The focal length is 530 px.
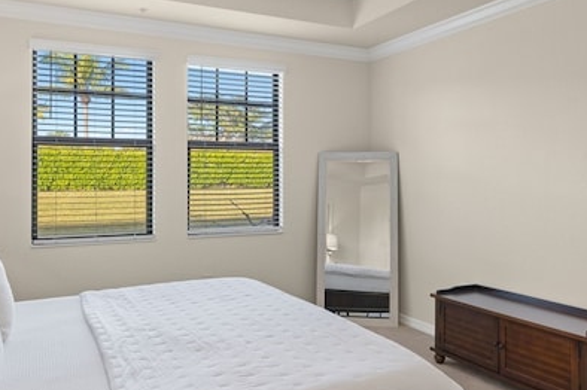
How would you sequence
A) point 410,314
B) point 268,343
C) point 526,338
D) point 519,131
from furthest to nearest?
point 410,314, point 519,131, point 526,338, point 268,343

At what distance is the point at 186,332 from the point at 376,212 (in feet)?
9.83

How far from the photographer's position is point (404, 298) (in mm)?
4942

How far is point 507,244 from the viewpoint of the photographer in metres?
3.86

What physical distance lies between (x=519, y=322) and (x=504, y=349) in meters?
0.22

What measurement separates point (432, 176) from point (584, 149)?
1412 millimetres

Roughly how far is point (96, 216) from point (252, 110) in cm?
164

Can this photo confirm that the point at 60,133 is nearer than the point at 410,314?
Yes

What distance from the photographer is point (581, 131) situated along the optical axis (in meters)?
3.32

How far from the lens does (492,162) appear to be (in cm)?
398

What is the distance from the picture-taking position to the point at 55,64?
4092 millimetres

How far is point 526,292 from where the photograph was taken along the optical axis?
3.71 metres

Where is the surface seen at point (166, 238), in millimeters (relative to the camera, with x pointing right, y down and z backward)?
(-1051, 360, -4462)

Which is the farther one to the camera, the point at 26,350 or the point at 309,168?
the point at 309,168

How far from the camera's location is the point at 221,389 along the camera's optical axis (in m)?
1.69

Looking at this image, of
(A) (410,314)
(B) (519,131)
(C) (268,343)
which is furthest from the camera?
(A) (410,314)

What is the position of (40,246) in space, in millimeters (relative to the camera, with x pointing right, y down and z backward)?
(-1879, 380, -4039)

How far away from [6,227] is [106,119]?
3.53 ft

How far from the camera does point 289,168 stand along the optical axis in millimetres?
4970

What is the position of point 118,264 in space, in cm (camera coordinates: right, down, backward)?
(-139, 55, -430)

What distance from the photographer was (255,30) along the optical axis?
460 cm

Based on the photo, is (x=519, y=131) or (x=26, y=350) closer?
(x=26, y=350)

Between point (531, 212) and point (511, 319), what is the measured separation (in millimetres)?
823
